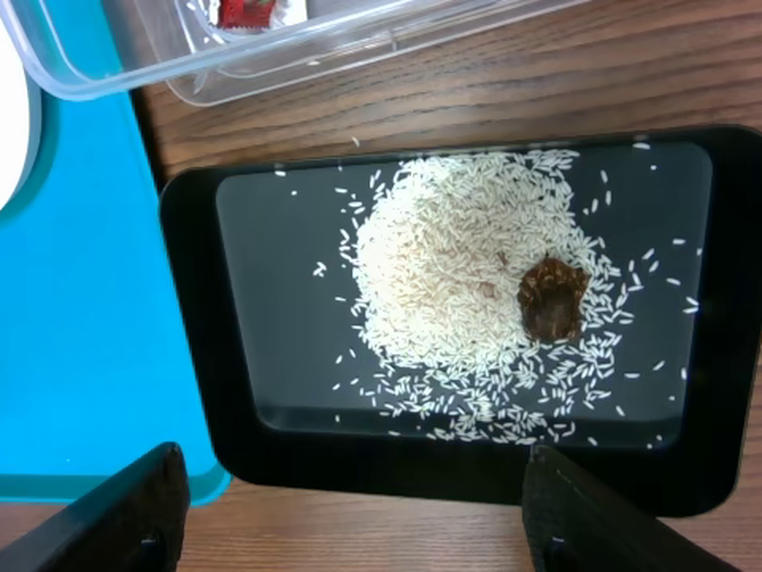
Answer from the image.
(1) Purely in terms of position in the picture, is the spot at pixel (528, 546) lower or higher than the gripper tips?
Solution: lower
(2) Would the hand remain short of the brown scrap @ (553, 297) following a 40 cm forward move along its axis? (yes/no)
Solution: no
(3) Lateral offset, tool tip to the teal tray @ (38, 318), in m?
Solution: left: 0.22 m
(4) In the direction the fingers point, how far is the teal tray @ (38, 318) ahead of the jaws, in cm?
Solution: about 23 cm
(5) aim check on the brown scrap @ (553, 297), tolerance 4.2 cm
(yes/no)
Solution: no
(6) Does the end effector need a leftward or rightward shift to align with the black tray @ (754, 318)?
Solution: right
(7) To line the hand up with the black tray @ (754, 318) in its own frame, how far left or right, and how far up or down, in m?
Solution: right: 0.17 m, down: 0.03 m
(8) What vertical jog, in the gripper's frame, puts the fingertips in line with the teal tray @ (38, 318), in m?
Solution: down: 0.09 m
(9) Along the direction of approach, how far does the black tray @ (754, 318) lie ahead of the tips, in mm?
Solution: about 118 mm
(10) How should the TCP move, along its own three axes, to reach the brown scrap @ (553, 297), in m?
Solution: right: 0.10 m, down: 0.04 m, forward: 0.15 m
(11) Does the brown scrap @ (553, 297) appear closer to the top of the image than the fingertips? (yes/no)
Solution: yes
